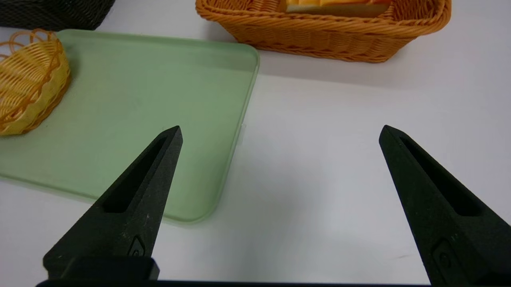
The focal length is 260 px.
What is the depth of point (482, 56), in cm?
35.0
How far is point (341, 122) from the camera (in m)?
0.329
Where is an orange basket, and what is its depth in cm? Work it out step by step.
Position in the image: (327, 36)
Edge pixels: (228, 31), (436, 31)
Size in pixels = 436 - 228 = 208 px
Physical size ~ 25.0 cm
Distance from the camera = focal length * physical size / size in pixels = 260 * 25.0 / 208 = 31.2 cm
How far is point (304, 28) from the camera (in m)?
0.297
